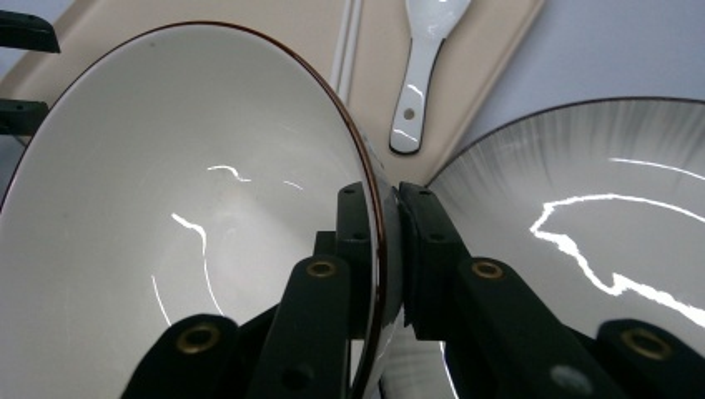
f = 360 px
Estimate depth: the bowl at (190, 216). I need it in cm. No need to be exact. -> roughly 19 centimetres
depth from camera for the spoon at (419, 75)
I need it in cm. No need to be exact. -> roughly 20 centimetres
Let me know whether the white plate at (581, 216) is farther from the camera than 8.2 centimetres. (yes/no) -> yes
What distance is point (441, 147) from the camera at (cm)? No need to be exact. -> roughly 19 centimetres
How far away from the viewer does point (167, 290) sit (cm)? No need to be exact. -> roughly 19 centimetres
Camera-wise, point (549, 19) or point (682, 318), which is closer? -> point (682, 318)
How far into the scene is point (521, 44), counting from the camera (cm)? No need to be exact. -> roughly 20 centimetres
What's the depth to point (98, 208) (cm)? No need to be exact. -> roughly 17 centimetres
